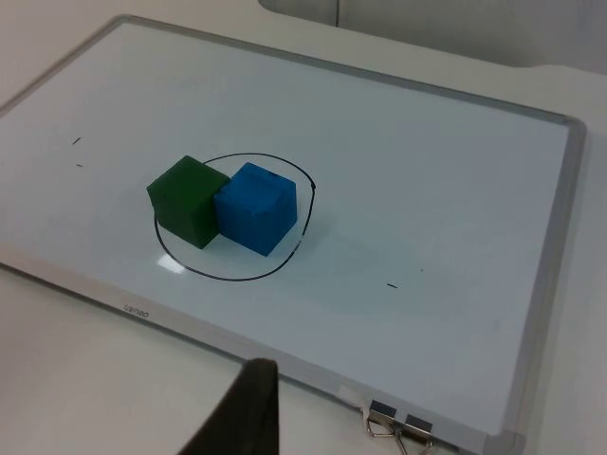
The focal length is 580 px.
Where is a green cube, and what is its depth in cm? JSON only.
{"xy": [182, 193], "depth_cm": 46.9}
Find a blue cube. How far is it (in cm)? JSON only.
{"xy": [256, 206], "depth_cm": 45.5}
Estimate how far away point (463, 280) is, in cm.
46.7
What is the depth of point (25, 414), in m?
0.406
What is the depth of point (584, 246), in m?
0.493
